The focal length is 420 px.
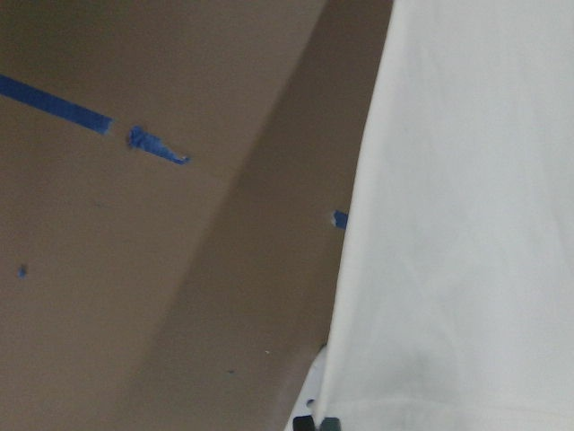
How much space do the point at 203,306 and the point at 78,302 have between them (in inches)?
2.88

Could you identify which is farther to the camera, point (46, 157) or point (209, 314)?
point (209, 314)

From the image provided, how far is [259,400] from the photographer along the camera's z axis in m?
0.279

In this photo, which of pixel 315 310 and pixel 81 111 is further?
pixel 315 310

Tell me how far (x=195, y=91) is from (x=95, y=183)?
3.08 inches

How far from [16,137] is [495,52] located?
11.20 inches

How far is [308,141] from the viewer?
25.7 centimetres

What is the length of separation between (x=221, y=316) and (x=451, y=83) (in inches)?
7.96

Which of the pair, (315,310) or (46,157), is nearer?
(46,157)

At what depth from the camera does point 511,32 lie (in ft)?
0.846

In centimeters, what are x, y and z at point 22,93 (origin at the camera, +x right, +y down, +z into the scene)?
(-14.4, -6.7, 22.5)

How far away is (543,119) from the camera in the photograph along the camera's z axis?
272mm

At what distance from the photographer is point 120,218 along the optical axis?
0.806 feet

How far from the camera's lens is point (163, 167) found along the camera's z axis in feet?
0.804

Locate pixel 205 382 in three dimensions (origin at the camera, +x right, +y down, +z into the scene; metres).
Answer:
(-0.053, 0.107, 0.271)

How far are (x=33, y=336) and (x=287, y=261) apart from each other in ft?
0.517

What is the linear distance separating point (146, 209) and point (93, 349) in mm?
92

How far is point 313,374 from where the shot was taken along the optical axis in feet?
0.932

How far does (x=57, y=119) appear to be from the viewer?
231 mm

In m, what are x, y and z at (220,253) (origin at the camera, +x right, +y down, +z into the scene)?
(-0.042, 0.022, 0.259)

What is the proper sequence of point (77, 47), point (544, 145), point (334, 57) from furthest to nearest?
1. point (544, 145)
2. point (334, 57)
3. point (77, 47)

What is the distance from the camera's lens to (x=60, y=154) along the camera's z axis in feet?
0.768

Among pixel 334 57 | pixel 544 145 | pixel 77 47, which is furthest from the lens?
pixel 544 145
